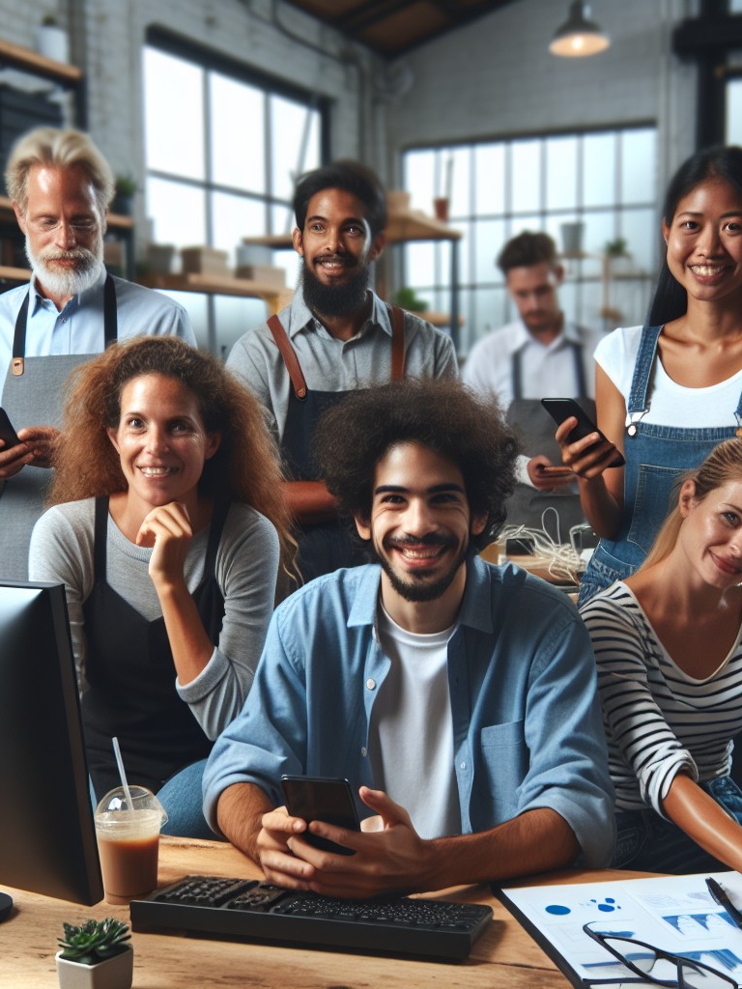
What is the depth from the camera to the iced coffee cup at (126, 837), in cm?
127.4
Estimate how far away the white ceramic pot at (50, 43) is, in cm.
547.7
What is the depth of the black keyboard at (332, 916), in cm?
116.8
